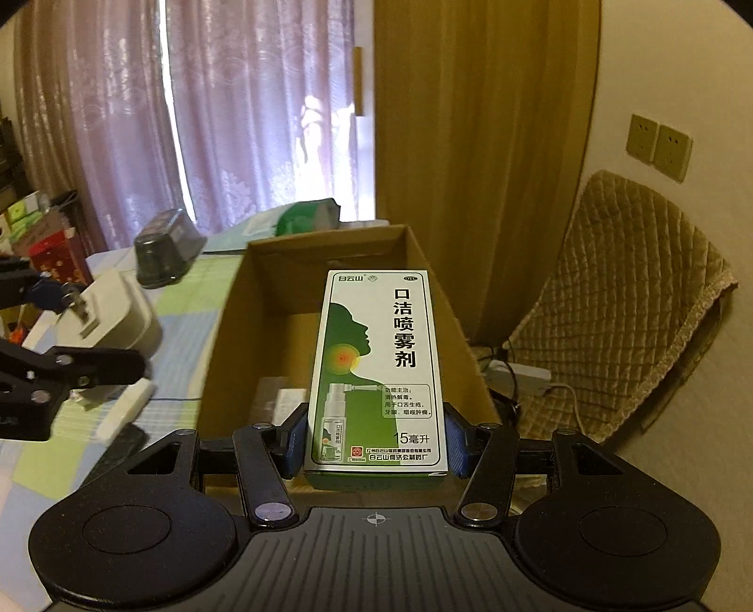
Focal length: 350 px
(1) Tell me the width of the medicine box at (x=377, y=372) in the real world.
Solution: around 5.0 cm
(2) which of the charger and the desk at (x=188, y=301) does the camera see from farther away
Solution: the desk
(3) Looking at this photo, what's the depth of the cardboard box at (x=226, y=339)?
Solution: around 31.3 cm
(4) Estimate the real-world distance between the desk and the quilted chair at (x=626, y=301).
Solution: around 77.8 cm
